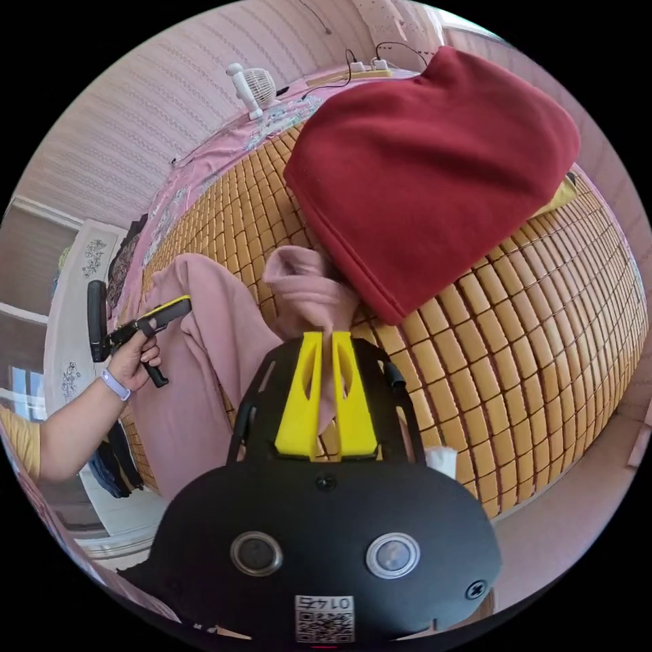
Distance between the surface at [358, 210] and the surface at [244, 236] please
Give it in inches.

8.7 inches.

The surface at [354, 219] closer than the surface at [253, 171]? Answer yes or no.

Yes.

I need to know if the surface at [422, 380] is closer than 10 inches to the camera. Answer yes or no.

Yes.

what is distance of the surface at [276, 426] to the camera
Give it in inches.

2.5 inches.

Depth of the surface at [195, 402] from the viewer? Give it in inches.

9.9 inches.

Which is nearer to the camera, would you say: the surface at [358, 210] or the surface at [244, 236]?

The surface at [358, 210].

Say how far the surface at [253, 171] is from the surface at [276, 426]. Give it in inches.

18.5 inches.

